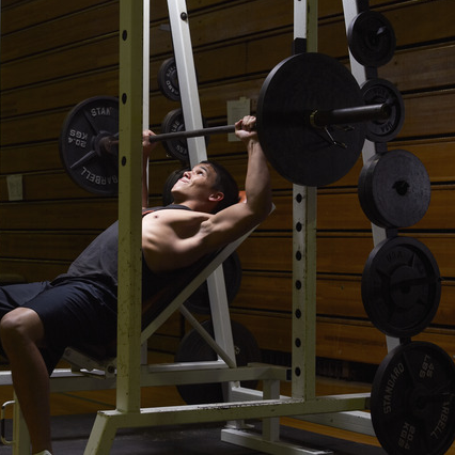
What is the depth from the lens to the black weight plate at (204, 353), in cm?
312.9
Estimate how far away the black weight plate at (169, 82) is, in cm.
328.9
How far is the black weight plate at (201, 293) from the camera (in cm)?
330.3
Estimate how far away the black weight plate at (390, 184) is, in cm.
265.2
